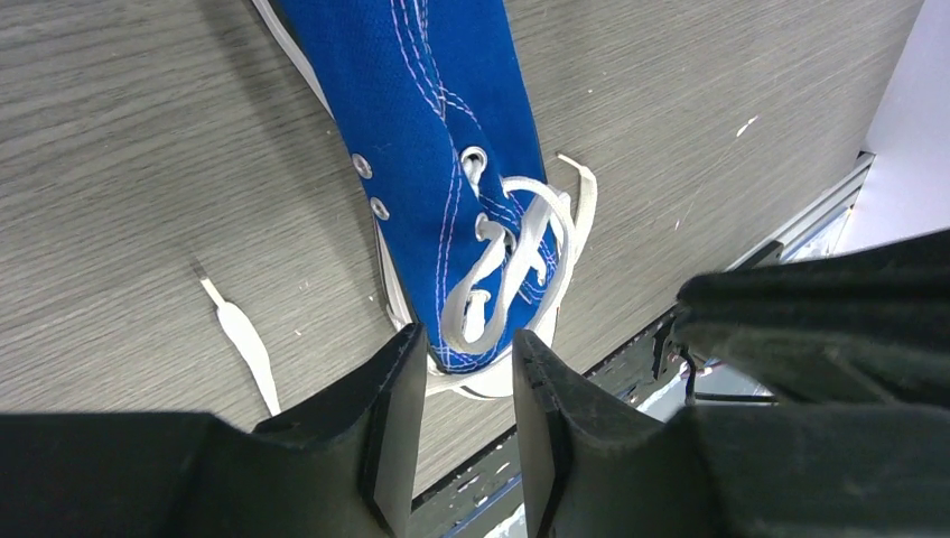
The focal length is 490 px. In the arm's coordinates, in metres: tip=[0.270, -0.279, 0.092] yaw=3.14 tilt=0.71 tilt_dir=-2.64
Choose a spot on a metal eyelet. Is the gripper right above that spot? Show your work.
Metal eyelet: pixel (381, 212)
Spot straight below the gripper: (445, 313)
Gap right in the picture: about -0.005 m
Gap up in the picture: about 0.028 m
Picture right, in the arm's axes = (cos(yaw), sin(yaw)) = (cos(3.14), sin(3.14)) = (-1.000, 0.002)
Picture up, in the arm's axes = (-sin(yaw), cos(yaw)) = (-0.002, -1.000)
Move = gap right * picture right + gap up * picture up = -0.005 * (-1.000, 0.002) + 0.028 * (-0.002, -1.000) = (0.005, -0.028) m
New position = tip + move = (0.270, -0.279) + (0.005, -0.028) = (0.275, -0.307) m
Length of the move = sqrt(0.005^2 + (-0.028)^2) = 0.028 m
Lined up (within 0.02 m)? 0.028 >= 0.02, so no
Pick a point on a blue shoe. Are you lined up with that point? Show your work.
Blue shoe: pixel (407, 62)
Spot straight below the gripper: (445, 313)
Gap right in the picture: about -0.006 m
Gap up in the picture: about 0.076 m
Picture right, in the arm's axes = (cos(yaw), sin(yaw)) = (cos(3.14), sin(3.14)) = (-1.000, 0.002)
Picture up, in the arm's axes = (-sin(yaw), cos(yaw)) = (-0.002, -1.000)
Move = gap right * picture right + gap up * picture up = -0.006 * (-1.000, 0.002) + 0.076 * (-0.002, -1.000) = (0.006, -0.076) m
New position = tip + move = (0.270, -0.279) + (0.006, -0.076) = (0.276, -0.355) m
Length of the move = sqrt(0.006^2 + (-0.076)^2) = 0.076 m
Lined up (within 0.02 m)? 0.076 >= 0.02, so no
